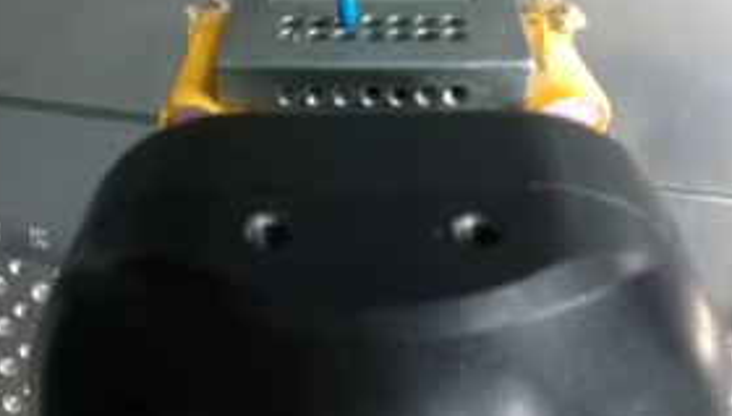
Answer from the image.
Question: Can you estimate how far the spot at (x=432, y=388) is from the grey connector seen at (x=367, y=45)?
Answer: about 65 mm

Question: I need the depth offset of the spot at (x=48, y=82) relative to the spot at (x=466, y=24), please.
Answer: about 160 mm

Question: Need the closer of the grey connector seen at (x=367, y=45) and the spot at (x=16, y=11) to the camera.
Answer: the grey connector seen at (x=367, y=45)

Question: The spot at (x=675, y=137) — depth?
Answer: about 247 mm

Question: Taking 180 mm as the threshold, is the spot at (x=701, y=255) beyond it from the camera? True or false?
Answer: true

Question: The spot at (x=432, y=388): less than 100 mm from camera? True or false?
Answer: true

